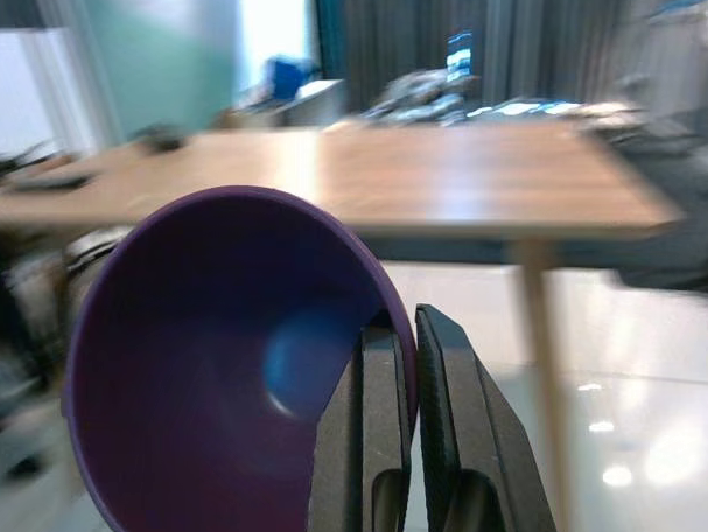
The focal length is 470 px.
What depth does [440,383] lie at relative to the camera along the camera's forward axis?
0.262 ft

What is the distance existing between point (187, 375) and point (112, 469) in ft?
0.125

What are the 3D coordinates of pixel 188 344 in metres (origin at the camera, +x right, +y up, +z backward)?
(-0.050, -0.024, -0.142)

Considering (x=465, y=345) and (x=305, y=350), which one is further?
(x=305, y=350)

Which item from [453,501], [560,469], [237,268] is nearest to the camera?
[453,501]

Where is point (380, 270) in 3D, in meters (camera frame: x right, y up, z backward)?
(0.006, -0.001, -0.099)

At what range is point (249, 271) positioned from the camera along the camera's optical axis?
0.136 meters

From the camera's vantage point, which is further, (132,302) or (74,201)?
(74,201)

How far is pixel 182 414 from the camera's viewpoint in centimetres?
13.6

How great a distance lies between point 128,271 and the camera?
0.114 m

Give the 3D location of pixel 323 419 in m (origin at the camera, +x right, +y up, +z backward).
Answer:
(-0.005, -0.024, -0.075)

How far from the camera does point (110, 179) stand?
2.946 feet

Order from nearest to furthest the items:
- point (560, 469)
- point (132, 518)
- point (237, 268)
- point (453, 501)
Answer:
point (453, 501), point (132, 518), point (237, 268), point (560, 469)

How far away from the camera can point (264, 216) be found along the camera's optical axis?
11.0cm

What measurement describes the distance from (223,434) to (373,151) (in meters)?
0.856

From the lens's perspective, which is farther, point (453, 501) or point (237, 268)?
point (237, 268)

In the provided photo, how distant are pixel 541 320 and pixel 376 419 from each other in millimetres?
695

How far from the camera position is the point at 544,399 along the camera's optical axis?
73.6 cm

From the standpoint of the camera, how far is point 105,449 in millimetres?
108

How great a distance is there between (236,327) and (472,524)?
0.100m

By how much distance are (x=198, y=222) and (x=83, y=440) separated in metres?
0.055

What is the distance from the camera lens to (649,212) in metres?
0.599
